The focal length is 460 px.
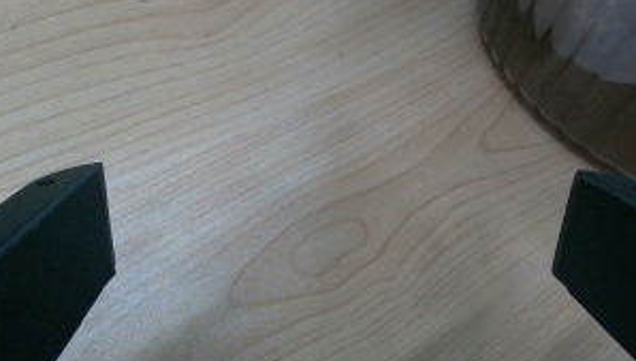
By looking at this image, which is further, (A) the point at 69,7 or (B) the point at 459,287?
(A) the point at 69,7

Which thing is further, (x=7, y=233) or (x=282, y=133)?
(x=282, y=133)

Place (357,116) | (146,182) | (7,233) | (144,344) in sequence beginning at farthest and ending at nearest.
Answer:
(357,116) → (146,182) → (144,344) → (7,233)

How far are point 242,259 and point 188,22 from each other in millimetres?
100

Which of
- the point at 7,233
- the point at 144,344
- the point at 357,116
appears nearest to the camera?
the point at 7,233

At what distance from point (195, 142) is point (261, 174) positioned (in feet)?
0.079

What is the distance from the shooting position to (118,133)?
14.4 cm

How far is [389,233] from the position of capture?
0.137 meters

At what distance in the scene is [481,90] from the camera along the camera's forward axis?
174 millimetres

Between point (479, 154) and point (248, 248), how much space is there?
0.272 feet

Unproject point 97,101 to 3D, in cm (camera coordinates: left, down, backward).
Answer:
(7.4, -2.6, -14.9)

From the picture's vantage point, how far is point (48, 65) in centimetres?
15.5

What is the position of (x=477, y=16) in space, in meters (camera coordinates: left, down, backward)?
(-0.067, -0.069, -0.198)

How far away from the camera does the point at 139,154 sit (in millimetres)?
141

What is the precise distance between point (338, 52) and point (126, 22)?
0.081 metres

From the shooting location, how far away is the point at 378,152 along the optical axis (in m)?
0.153

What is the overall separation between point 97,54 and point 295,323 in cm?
11.8

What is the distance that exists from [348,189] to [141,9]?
110 mm

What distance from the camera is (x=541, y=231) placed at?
0.474 ft

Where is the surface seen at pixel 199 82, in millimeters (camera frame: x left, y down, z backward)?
(42, -34, -159)

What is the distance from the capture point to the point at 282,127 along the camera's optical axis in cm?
15.3

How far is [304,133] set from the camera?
0.503 feet

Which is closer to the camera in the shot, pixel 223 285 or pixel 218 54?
pixel 223 285
